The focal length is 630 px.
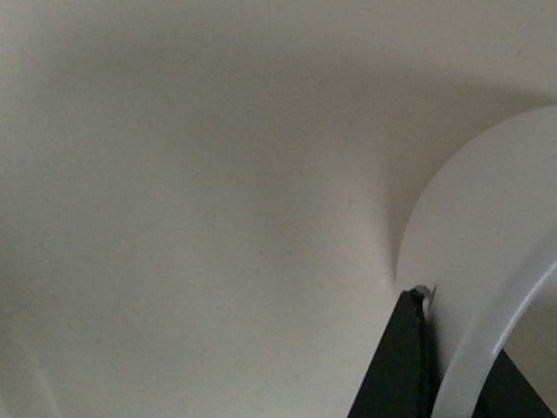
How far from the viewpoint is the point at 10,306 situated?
0.540ft

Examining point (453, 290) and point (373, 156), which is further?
point (373, 156)

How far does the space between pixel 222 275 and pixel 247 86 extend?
0.154ft

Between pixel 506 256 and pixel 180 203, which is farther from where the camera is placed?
pixel 180 203

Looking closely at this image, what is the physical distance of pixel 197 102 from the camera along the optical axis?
15.4cm

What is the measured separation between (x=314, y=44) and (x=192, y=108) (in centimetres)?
3.3

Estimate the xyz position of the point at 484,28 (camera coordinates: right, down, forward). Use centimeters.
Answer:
(5.0, -4.4, 14.4)

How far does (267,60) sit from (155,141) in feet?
0.111

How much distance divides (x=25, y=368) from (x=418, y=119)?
11.5cm

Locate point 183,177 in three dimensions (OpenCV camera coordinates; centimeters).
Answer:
(-2.3, -0.8, 15.6)

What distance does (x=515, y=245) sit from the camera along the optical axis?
7.2 cm

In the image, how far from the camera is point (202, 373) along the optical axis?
0.163 metres

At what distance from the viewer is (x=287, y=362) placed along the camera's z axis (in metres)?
0.160

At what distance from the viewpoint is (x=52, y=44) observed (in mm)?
155

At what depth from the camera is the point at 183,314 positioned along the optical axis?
0.161 m

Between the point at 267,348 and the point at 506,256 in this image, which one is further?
the point at 267,348

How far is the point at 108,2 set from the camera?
0.500 ft

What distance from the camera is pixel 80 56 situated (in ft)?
0.508

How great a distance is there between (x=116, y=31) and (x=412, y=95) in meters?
0.073

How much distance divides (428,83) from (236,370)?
0.282 ft

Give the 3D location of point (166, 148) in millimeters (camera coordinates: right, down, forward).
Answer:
(-27, -15, 156)
